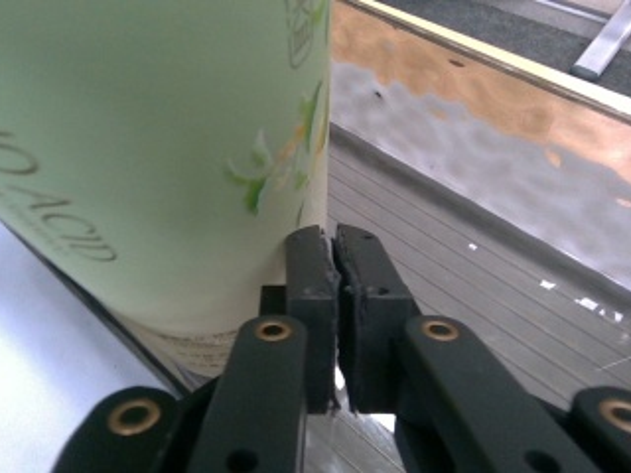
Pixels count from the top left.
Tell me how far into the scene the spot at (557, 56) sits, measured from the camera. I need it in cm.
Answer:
121.6 centimetres
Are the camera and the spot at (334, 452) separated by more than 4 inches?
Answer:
yes
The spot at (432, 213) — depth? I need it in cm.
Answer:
21.3 centimetres
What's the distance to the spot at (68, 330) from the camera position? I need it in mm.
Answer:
187 millimetres
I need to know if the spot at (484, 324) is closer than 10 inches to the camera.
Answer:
yes
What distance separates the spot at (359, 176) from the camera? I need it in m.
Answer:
0.226 metres
